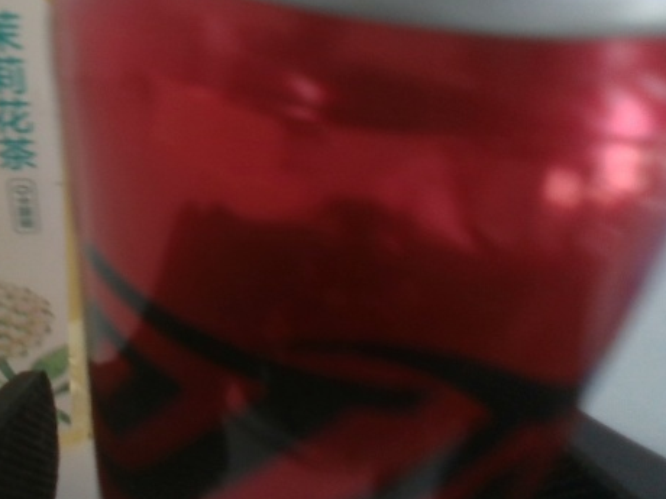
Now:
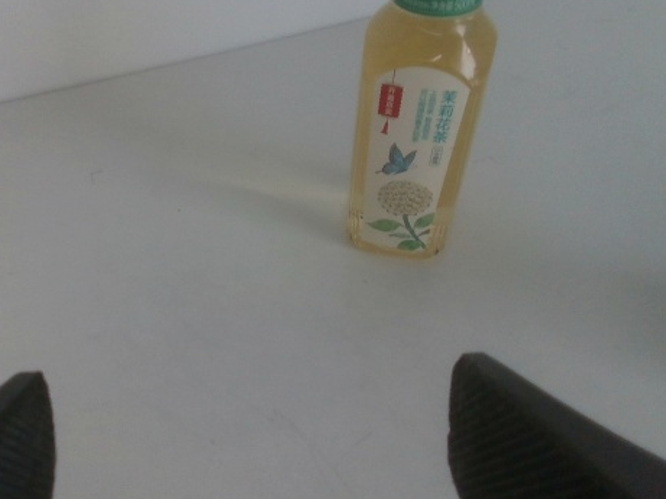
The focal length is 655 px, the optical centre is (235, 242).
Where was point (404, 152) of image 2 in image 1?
out of view
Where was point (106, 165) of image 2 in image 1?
out of view
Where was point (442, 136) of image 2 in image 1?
[21, 151]
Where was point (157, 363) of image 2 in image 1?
out of view
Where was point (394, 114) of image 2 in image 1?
out of view
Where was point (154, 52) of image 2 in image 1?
out of view
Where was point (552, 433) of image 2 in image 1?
on the gripper
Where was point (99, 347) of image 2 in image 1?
out of view
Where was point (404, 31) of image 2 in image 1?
out of view
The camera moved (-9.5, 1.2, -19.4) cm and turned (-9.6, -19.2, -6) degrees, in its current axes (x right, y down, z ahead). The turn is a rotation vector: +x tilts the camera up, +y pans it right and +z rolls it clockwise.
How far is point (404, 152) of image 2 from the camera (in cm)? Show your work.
In image 1: out of view, so can't triangulate
Depth: about 32.8 cm
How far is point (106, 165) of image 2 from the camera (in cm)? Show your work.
In image 1: out of view, so can't triangulate
Depth: about 46.2 cm
